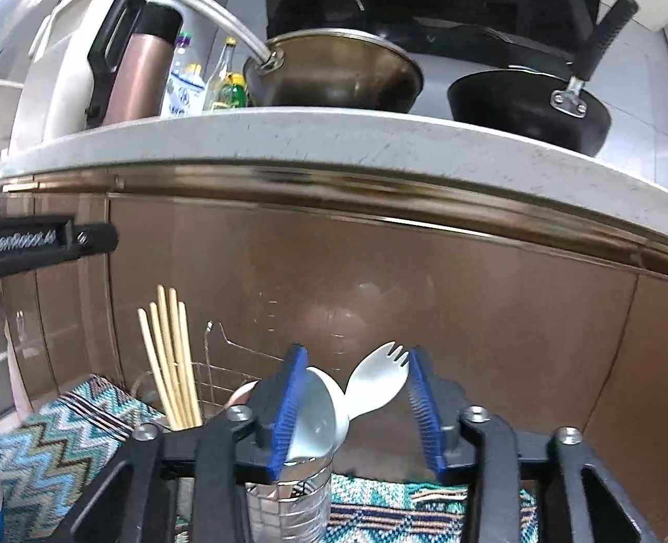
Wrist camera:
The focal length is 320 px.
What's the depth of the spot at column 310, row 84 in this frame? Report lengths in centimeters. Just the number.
42.3

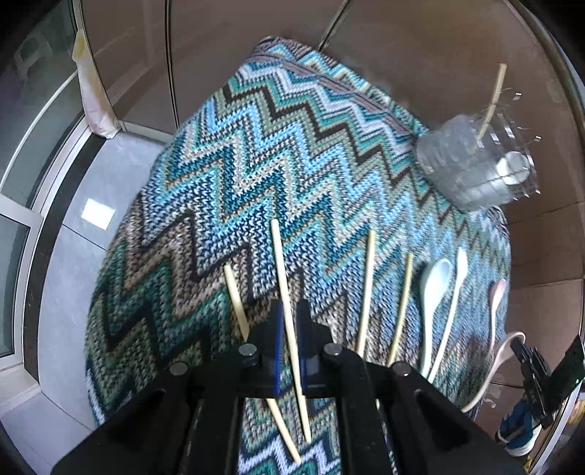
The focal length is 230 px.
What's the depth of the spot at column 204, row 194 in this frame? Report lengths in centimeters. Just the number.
14.0

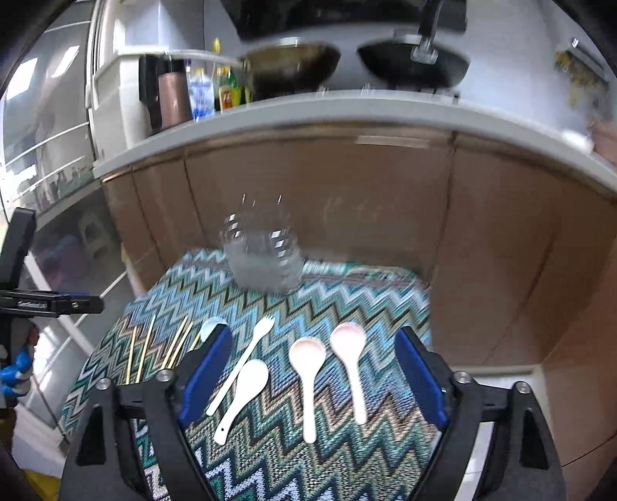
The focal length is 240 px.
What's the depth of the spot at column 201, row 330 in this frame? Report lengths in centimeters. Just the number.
37.4

